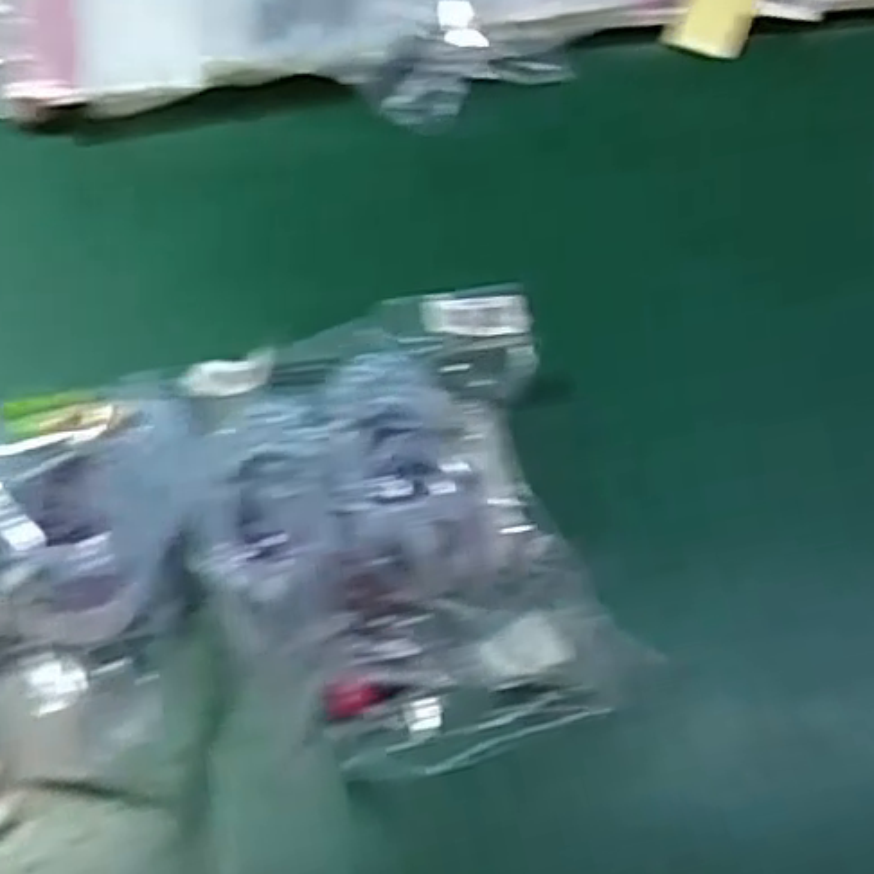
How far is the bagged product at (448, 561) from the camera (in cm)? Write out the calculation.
Edges: (325, 330), (479, 759)
Real span ≈ 24.0 cm
Apparent span = sqrt((479 - 325)^2 + (759 - 330)^2) = 456 px
Focal length ≈ 1130 px
Depth = focal length * real span / apparent span = 1130 * 24.0 / 456 = 59.5 cm
